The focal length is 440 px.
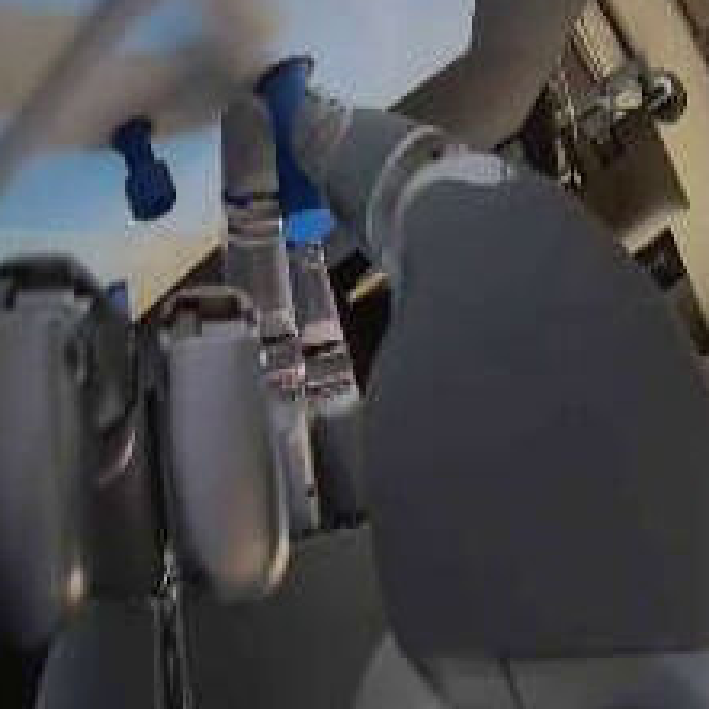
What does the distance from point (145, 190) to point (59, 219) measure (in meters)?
0.04

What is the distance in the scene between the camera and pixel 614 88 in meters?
1.18

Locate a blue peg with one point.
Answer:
(283, 123)

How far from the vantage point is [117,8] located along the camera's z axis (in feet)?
0.23

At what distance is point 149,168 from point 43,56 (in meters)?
0.04

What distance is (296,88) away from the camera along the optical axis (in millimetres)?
116

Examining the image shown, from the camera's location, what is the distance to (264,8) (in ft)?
0.31

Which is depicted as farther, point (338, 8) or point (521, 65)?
point (521, 65)

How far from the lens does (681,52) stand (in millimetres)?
2123

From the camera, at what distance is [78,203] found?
0.384 ft

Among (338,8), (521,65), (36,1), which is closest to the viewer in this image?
(36,1)

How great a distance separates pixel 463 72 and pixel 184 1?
202 millimetres

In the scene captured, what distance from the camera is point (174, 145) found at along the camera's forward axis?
0.407 feet

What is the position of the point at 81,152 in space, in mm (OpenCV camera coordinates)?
(-74, -40, 98)

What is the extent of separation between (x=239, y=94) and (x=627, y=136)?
5.165 feet

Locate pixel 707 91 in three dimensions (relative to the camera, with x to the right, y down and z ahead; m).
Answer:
(2.479, -1.409, 2.141)

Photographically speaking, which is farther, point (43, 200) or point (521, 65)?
point (521, 65)

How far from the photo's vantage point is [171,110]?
0.352 feet
